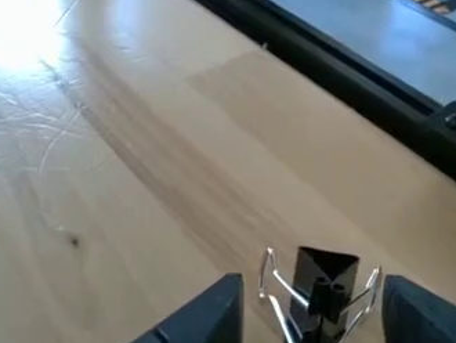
whats the distance gripper tips -> the black binder clip
Measure in meters. Round it. 0.01 meters away.
